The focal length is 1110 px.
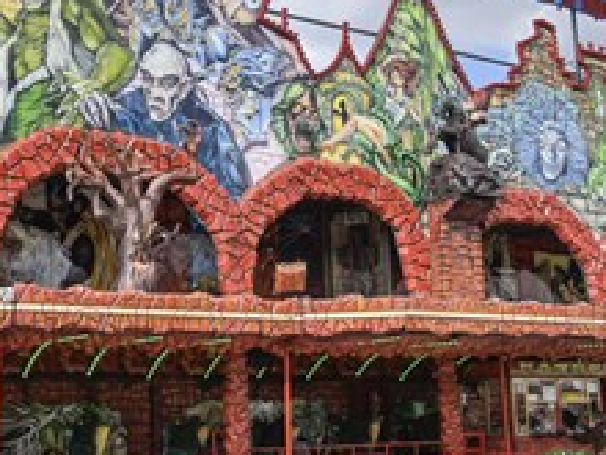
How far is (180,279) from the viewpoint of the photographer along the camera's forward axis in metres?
19.8

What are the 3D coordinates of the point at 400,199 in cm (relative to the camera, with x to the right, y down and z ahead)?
(200, -58, 2312)

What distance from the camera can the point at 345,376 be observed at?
2283 centimetres

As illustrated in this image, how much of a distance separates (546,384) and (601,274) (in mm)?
4957

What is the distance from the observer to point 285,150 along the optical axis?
71.7 feet

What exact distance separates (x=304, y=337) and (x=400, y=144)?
24.7 ft

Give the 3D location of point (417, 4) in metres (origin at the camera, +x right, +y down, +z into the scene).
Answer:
(2.55, -5.01, 24.97)

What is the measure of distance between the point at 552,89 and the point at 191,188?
10859 millimetres

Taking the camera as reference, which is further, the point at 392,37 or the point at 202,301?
the point at 392,37

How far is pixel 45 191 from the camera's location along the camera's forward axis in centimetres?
1953

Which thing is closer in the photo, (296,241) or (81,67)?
(81,67)

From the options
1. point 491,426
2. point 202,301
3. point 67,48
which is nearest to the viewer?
point 202,301

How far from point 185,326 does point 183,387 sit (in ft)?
16.6

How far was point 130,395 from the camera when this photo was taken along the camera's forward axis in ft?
66.1

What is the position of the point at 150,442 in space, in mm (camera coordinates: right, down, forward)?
(-2804, 3918, 20291)

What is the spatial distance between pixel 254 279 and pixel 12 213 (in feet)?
18.7

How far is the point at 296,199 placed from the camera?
21.7 meters

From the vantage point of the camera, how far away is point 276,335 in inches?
666

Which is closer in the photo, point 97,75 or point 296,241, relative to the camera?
point 97,75

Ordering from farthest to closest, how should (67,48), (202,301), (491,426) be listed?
(491,426) → (67,48) → (202,301)

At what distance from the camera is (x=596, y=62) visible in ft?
93.8

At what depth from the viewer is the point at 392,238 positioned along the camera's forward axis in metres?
23.9

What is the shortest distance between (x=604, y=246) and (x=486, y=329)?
1030 centimetres
